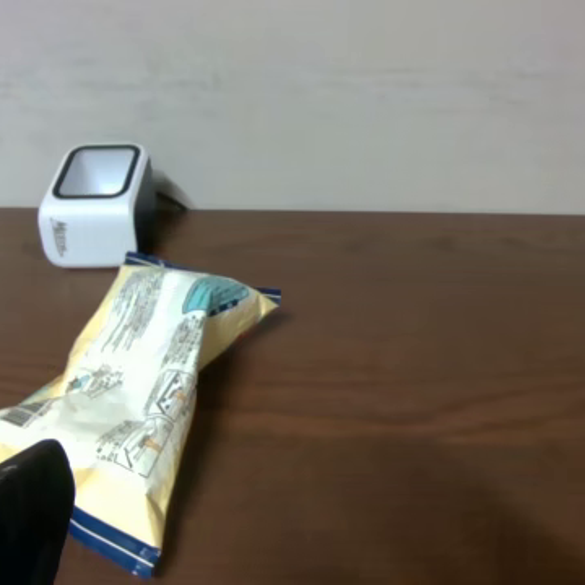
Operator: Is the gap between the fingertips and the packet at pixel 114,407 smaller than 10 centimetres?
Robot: No.
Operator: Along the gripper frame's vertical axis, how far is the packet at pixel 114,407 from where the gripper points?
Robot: 10.4 centimetres down.
